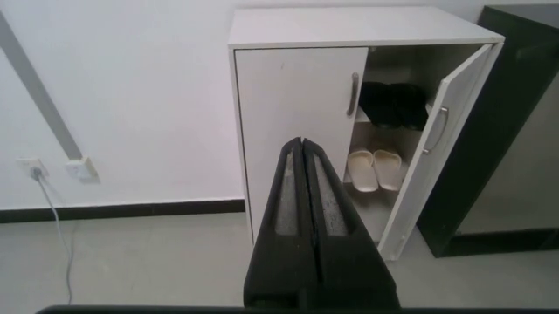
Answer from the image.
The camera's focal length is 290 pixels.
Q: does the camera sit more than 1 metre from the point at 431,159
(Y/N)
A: N
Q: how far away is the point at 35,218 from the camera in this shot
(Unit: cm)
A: The camera is 109.0 centimetres from the point at 35,218.
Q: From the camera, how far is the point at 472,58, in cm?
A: Depth: 51.5 centimetres.
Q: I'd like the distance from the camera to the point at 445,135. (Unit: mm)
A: Looks like 637 millimetres.
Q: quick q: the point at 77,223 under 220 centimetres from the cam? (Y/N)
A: Y
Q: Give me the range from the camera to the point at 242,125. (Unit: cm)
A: That's 56.5 centimetres.
